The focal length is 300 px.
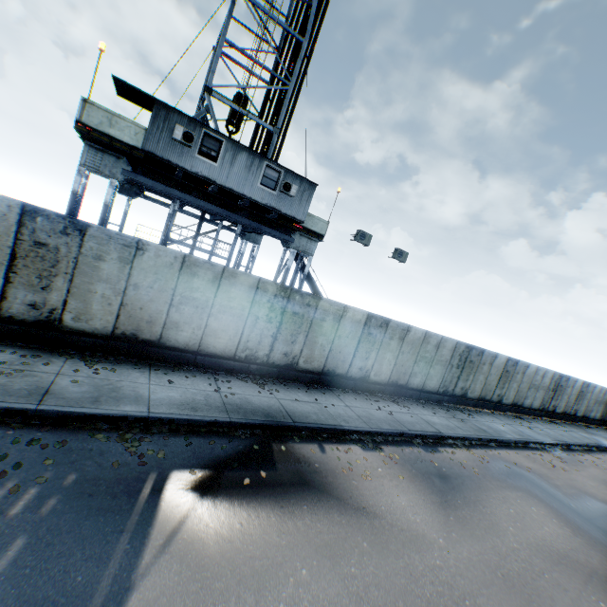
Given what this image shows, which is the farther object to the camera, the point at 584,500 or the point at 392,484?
the point at 584,500

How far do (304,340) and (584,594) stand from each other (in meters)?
8.91

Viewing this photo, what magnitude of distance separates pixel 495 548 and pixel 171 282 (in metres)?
10.2

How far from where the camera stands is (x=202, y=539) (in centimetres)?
449

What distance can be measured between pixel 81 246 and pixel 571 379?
97.9 feet

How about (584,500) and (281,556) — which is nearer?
(281,556)

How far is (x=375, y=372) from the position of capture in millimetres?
13383

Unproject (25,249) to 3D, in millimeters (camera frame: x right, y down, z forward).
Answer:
(-6750, -1299, 7359)

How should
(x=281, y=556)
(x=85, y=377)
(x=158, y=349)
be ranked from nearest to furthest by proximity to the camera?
(x=281, y=556), (x=85, y=377), (x=158, y=349)

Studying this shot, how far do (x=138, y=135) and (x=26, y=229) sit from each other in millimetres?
5461

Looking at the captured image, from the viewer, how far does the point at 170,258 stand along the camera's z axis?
878 centimetres

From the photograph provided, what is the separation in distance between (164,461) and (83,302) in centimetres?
505

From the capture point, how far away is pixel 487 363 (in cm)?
1702

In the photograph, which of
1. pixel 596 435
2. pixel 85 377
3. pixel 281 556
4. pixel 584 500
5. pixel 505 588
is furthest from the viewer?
pixel 596 435

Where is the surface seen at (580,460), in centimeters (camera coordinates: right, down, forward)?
(1389, 786, 1520)

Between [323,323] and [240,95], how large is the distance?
14536 mm

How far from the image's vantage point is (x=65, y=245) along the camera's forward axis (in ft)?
25.2

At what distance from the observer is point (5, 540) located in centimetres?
364

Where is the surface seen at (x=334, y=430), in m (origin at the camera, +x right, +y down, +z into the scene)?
(0.92, 3.77, 9.05)

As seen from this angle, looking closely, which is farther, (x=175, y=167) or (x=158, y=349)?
(x=175, y=167)

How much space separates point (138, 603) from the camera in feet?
11.4

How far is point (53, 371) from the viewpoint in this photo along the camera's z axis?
699 centimetres

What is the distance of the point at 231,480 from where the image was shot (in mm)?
5840
